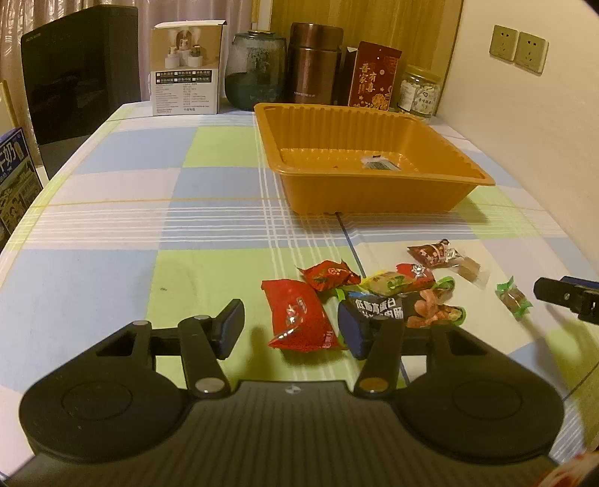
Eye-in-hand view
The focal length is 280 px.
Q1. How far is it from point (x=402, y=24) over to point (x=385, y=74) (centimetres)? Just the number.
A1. 18.4

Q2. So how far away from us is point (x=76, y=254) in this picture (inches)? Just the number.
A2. 8.1

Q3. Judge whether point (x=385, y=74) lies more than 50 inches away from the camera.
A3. no

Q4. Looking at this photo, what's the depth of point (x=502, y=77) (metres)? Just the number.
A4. 0.429

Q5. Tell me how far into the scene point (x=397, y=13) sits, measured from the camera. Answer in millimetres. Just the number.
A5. 483

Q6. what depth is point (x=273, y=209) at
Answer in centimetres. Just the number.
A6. 28.7

